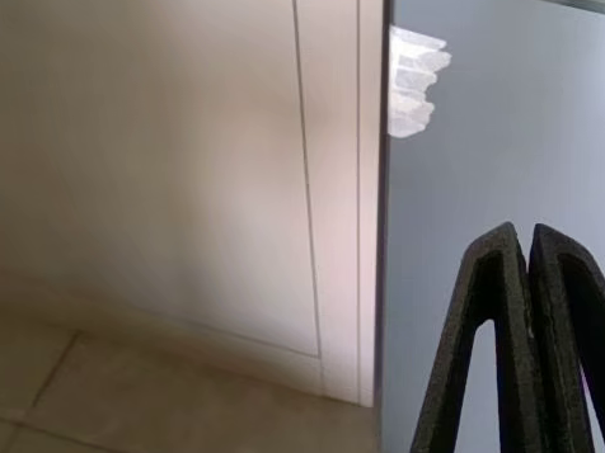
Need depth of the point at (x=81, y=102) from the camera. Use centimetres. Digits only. 82.7
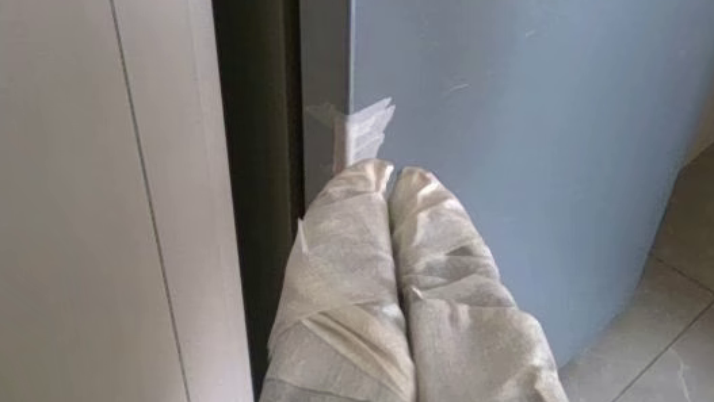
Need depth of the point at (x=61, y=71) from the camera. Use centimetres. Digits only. 48.8
